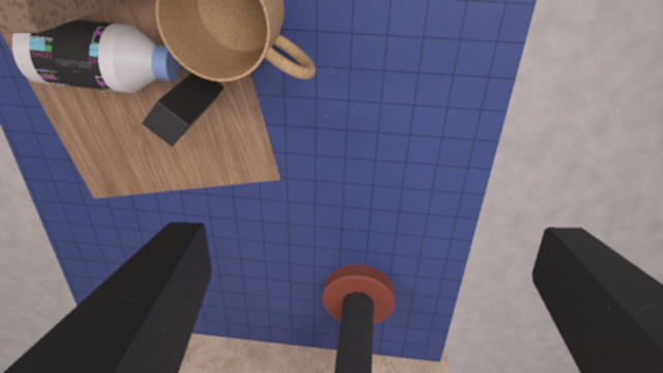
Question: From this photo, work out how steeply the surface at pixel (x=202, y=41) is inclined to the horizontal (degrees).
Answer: 85

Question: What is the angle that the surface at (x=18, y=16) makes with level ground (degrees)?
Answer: 0

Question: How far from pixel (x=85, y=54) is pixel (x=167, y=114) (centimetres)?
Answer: 9.4

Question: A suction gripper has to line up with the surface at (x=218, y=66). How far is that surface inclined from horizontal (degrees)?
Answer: 88

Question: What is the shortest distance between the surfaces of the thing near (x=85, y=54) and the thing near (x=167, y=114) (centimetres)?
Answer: 0.6

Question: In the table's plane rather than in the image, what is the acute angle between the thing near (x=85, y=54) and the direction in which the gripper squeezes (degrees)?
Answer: 4

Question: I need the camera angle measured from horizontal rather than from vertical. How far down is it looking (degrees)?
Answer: 57

